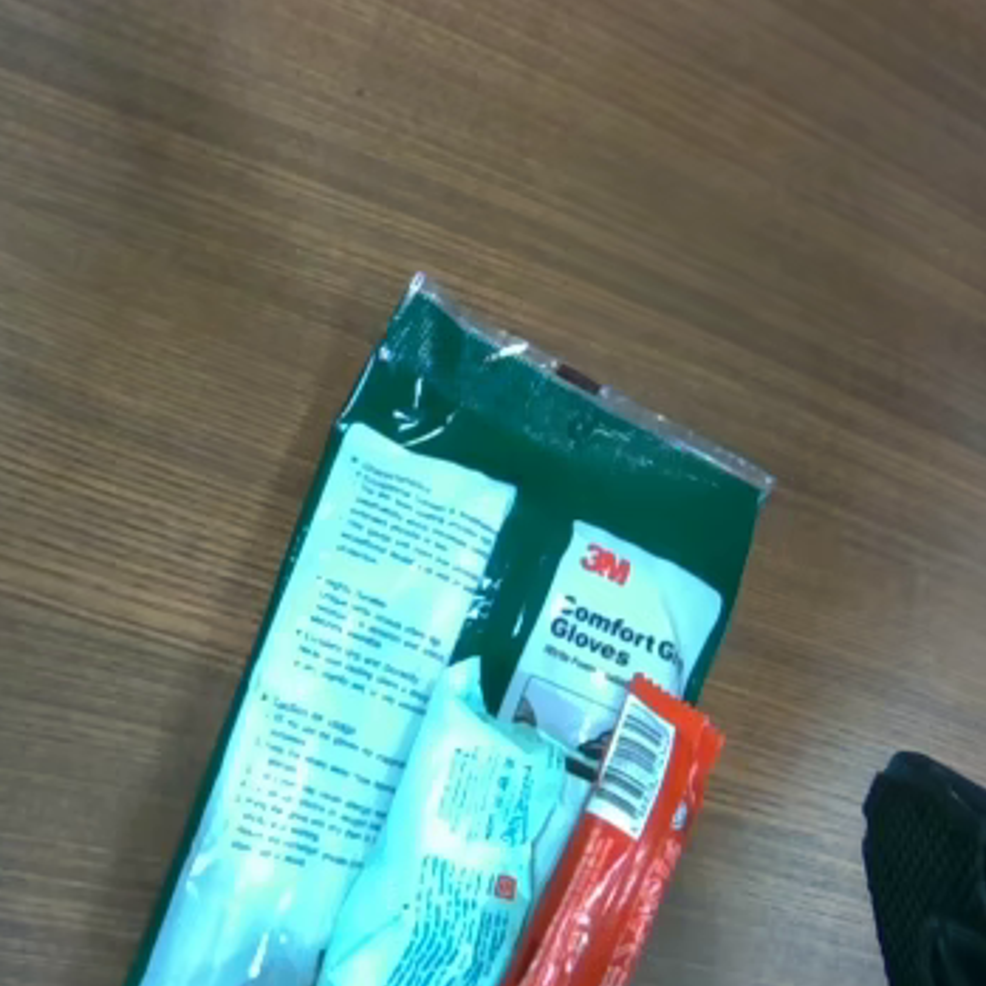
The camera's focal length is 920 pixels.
Can you tell me how I should move the hand, sideways, vertically and forward or back, to get to the packet located at 597,911 in meters? Roughly is fine.
Answer:
0.05m to the right / 0.11m down / 0.08m forward.
